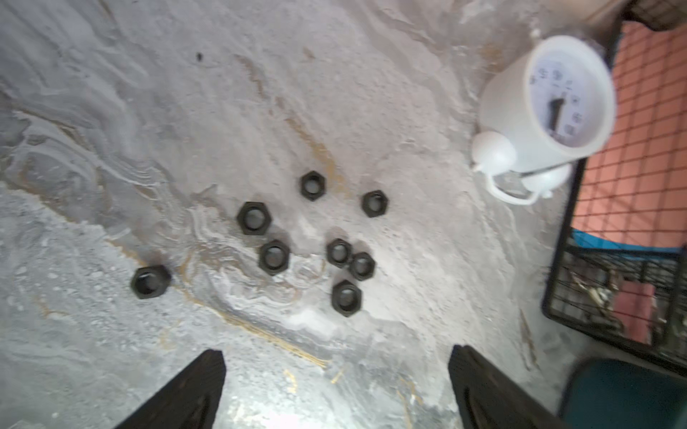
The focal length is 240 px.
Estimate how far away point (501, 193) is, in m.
0.200
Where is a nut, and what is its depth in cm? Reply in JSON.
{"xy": [254, 218], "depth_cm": 16.3}
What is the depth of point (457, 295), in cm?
19.4
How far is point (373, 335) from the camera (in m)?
0.179
